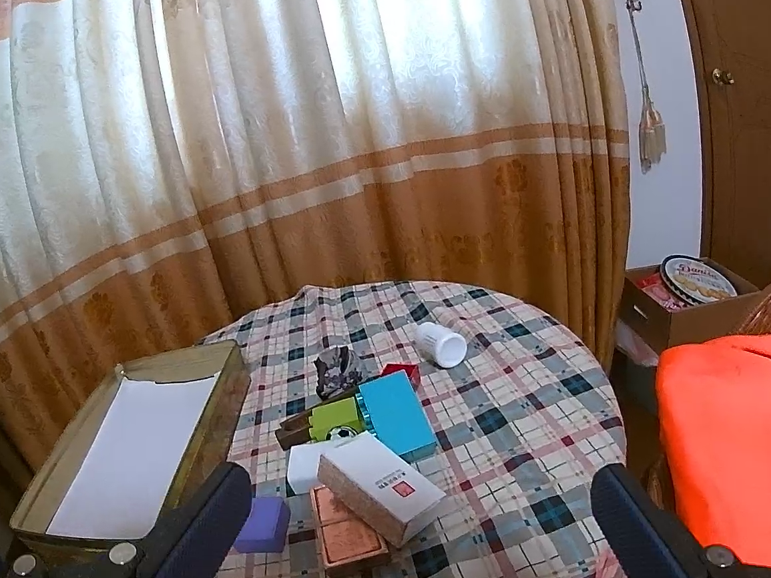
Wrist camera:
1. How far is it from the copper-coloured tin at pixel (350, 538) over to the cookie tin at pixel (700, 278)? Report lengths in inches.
I'd say 44.8 inches.
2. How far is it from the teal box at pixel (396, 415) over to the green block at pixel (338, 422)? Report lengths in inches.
I'd say 2.1 inches.
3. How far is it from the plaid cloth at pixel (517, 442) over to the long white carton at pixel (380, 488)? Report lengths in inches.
I'd say 4.4 inches.
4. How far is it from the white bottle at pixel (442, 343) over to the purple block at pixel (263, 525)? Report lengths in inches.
I'd say 8.9 inches.
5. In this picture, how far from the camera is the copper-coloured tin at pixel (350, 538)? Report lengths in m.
Depth: 0.236 metres.
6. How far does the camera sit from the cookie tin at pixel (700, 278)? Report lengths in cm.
About 94.9 centimetres from the camera.
